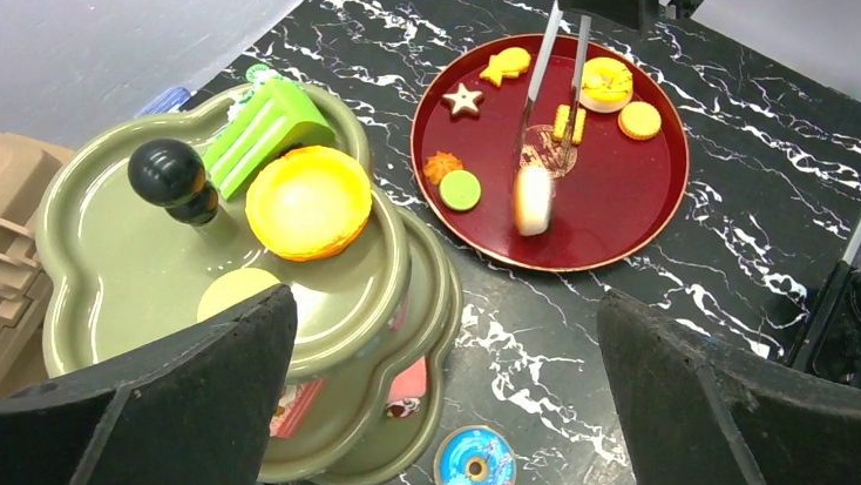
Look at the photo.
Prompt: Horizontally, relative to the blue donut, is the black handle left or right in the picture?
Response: Left.

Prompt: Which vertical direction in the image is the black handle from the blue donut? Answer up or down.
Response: Up.

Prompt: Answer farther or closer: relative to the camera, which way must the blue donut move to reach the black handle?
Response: Closer.

